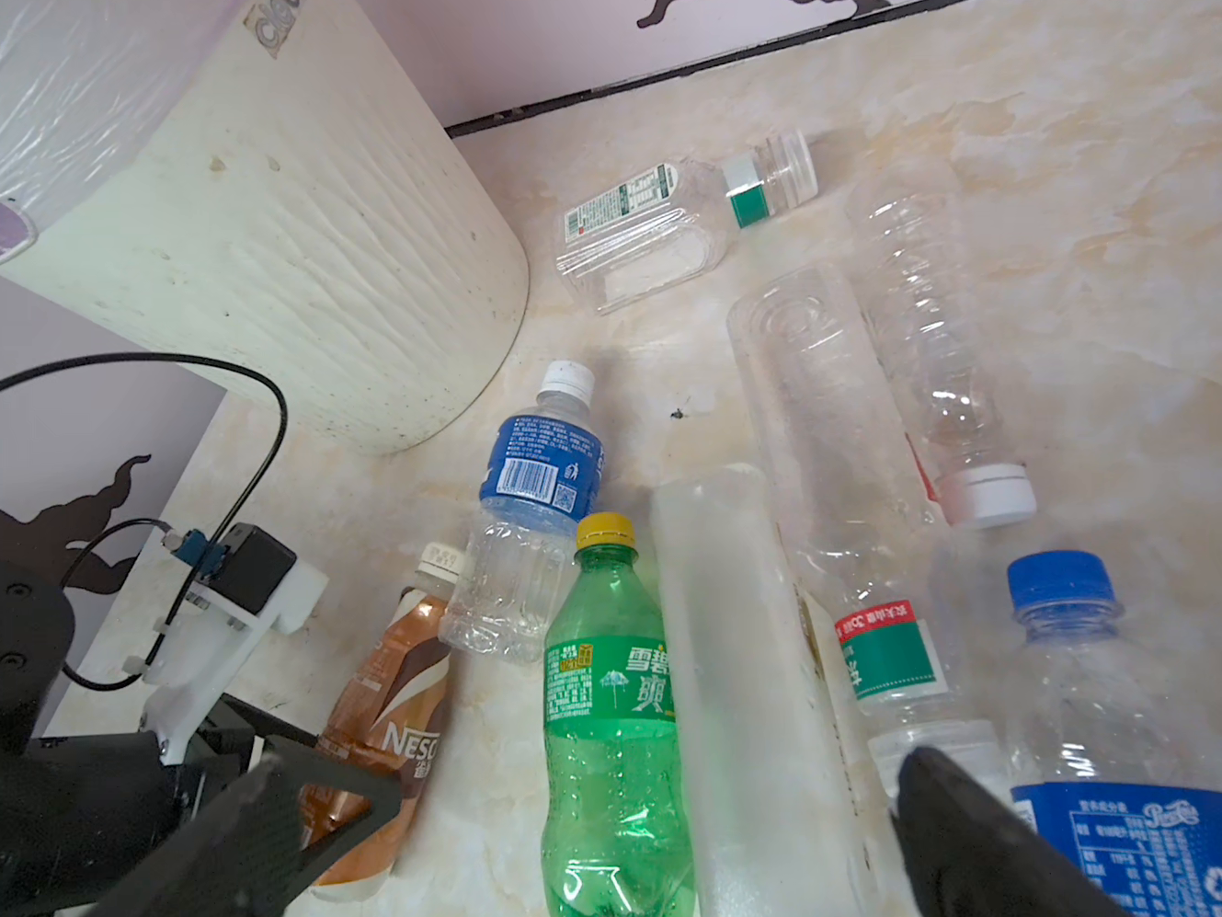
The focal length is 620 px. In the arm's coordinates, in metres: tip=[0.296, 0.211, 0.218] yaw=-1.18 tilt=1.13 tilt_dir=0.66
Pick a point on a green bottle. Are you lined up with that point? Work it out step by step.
Green bottle: at (617, 853)
Going straight down, the gripper lands at: (809, 833)
Error right in the image ≈ -0.072 m
Error up in the image ≈ -0.004 m
Image right, in the arm's axes = (cos(yaw), sin(yaw)) = (cos(-1.18), sin(-1.18)) = (0.381, -0.925)
Image up, in the arm's axes = (-sin(yaw), cos(yaw)) = (0.925, 0.381)
Move = error right × image right + error up × image up = -0.072 × (0.381, -0.925) + (-0.004) × (0.925, 0.381) = (-0.031, 0.065) m
Goal = tip + move = (0.296, 0.211) + (-0.031, 0.065) = (0.265, 0.276) m
Length of the move = √((-0.031)² + 0.065²) = 0.072 m
Lined up (within 0.02 m)? 0.072 ≥ 0.02, so no
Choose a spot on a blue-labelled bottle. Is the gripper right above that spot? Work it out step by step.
Blue-labelled bottle: at (543, 470)
Going straight down, the gripper lands at: (809, 833)
Error right in the image ≈ -0.105 m
Error up in the image ≈ 0.156 m
Image right, in the arm's axes = (cos(yaw), sin(yaw)) = (cos(-1.18), sin(-1.18)) = (0.381, -0.925)
Image up, in the arm's axes = (-sin(yaw), cos(yaw)) = (0.925, 0.381)
Move = error right × image right + error up × image up = -0.105 × (0.381, -0.925) + 0.156 × (0.925, 0.381) = (0.104, 0.157) m
Goal = tip + move = (0.296, 0.211) + (0.104, 0.157) = (0.400, 0.368) m
Length of the move = √(0.104² + 0.157²) = 0.188 m
Lined up (within 0.02 m)? 0.188 ≥ 0.02, so no
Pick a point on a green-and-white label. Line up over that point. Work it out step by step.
Green-and-white label: at (642, 194)
Going straight down, the gripper lands at: (809, 833)
Error right in the image ≈ -0.035 m
Error up in the image ≈ 0.314 m
Image right, in the arm's axes = (cos(yaw), sin(yaw)) = (cos(-1.18), sin(-1.18)) = (0.381, -0.925)
Image up, in the arm's axes = (-sin(yaw), cos(yaw)) = (0.925, 0.381)
Move = error right × image right + error up × image up = -0.035 × (0.381, -0.925) + 0.314 × (0.925, 0.381) = (0.277, 0.152) m
Goal = tip + move = (0.296, 0.211) + (0.277, 0.152) = (0.573, 0.363) m
Length of the move = √(0.277² + 0.152²) = 0.316 m
Lined up to begin with (within 0.02 m)? 0.316 ≥ 0.02, so no
